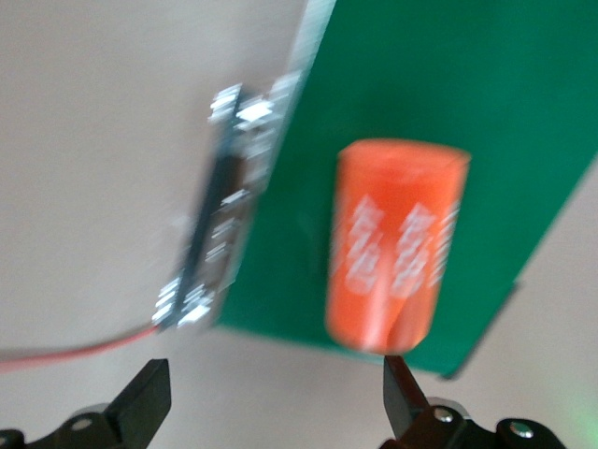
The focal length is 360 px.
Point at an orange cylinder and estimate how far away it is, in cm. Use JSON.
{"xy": [399, 187], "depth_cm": 13.9}
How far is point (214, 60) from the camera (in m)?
0.199
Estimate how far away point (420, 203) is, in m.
0.141
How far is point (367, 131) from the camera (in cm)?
15.5
